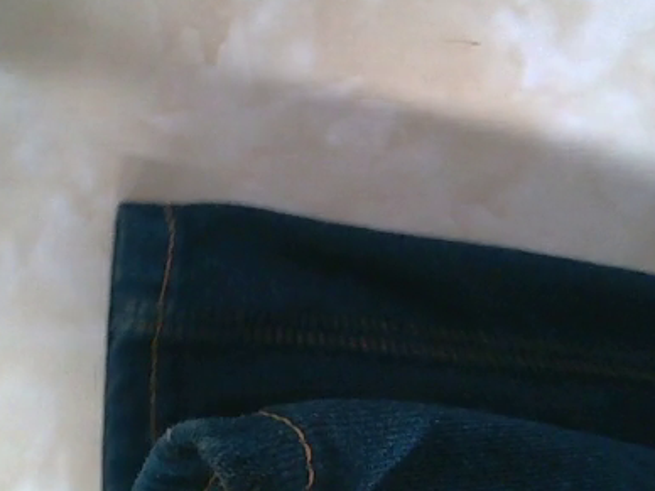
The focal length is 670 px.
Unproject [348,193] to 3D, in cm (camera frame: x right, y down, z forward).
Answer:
(0.6, -1.5, 19.7)

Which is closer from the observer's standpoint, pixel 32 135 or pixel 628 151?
pixel 32 135

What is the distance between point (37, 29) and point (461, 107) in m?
0.122

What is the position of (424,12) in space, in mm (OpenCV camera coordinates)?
(28, -67, 198)

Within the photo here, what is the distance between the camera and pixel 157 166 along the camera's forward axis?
0.187 meters

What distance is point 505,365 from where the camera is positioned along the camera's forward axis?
0.202m

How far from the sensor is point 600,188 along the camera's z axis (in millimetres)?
211

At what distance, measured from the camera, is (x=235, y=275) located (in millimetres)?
189

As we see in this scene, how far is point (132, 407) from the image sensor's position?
0.182 metres

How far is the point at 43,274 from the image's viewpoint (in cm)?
18.3

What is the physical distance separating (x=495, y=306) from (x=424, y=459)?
58 millimetres

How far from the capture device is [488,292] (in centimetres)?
20.3

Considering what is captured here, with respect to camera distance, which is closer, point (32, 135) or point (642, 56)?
point (32, 135)

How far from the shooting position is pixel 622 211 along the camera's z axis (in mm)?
213

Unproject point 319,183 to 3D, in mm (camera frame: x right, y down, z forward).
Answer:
(-2, -18, 196)

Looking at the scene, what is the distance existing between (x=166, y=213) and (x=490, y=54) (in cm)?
10.6

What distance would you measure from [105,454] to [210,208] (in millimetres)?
78

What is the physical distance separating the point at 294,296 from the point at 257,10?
8.1 cm

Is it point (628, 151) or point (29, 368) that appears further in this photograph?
point (628, 151)

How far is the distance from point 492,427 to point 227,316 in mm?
78

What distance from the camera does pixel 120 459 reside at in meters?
0.183
